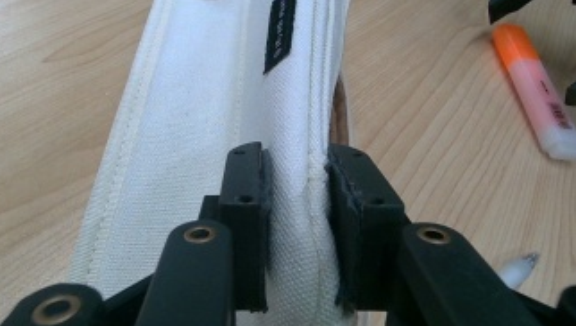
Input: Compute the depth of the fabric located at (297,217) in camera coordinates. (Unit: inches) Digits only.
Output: 3.7
